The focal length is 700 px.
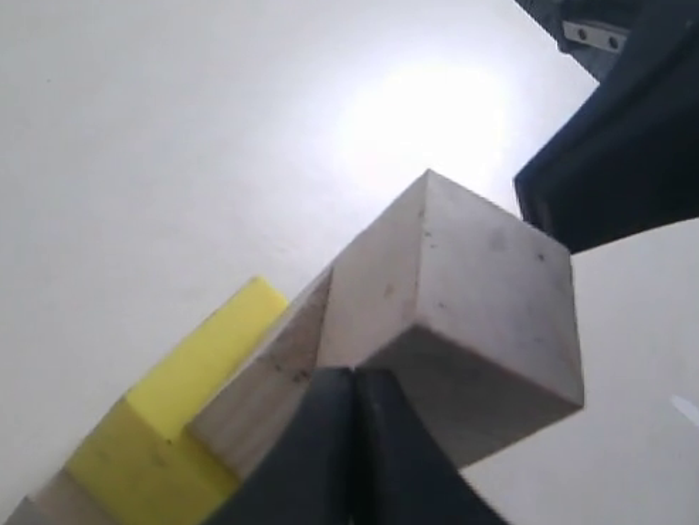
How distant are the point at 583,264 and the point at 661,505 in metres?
0.198

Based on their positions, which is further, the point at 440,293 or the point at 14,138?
the point at 14,138

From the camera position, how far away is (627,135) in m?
0.156

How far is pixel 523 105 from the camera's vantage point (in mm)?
695

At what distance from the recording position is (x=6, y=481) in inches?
10.98

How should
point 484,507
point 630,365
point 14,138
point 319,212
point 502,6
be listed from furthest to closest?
point 502,6 → point 630,365 → point 319,212 → point 14,138 → point 484,507

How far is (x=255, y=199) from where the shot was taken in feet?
1.405

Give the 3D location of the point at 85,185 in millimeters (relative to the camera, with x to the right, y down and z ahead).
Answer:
(-138, -41, 367)

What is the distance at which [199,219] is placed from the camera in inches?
15.62

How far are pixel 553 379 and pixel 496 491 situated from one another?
0.319 m

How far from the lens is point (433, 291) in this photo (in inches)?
4.58

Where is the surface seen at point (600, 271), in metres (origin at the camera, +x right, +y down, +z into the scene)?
(0.218, 0.008, 0.608)

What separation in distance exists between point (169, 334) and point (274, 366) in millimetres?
215

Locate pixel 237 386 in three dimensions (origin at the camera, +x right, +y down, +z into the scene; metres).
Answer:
(-0.025, 0.028, 0.159)

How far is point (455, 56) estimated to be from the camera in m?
0.670

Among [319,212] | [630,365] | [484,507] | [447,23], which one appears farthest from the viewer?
[447,23]

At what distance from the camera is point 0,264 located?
0.321 meters

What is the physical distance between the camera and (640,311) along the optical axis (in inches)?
24.08

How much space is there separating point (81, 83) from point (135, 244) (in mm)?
108

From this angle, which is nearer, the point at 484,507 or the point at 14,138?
the point at 484,507

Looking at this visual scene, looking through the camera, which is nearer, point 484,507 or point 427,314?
point 484,507

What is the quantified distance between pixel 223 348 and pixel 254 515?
127 millimetres

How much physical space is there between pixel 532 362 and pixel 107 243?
0.929ft
